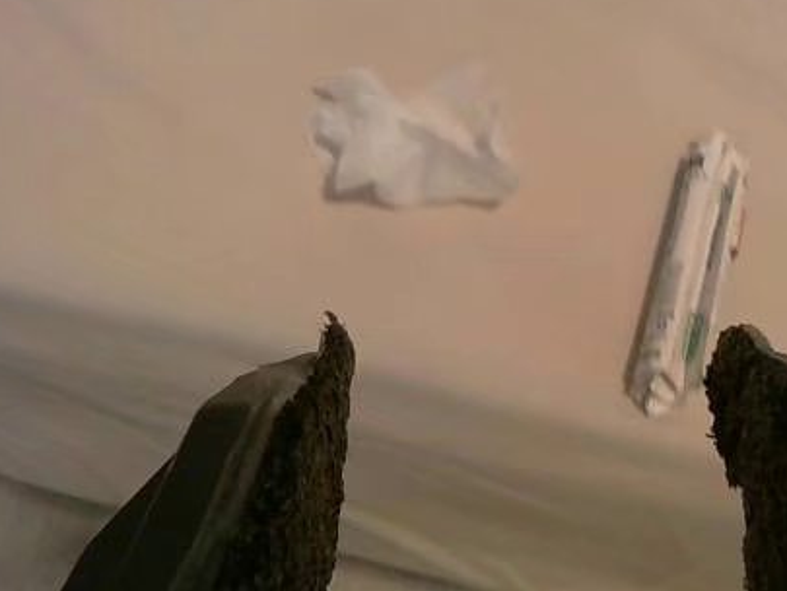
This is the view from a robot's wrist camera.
the white scrap at (700, 240) how wide
Measure in centimetres. Tell me briefly. -> Best guess: 2.7 centimetres.
How far does the white scrap at (700, 240) lie from the point of view of this shot (centimetres)? Tell me briefly. -> Depth: 33.9 centimetres.
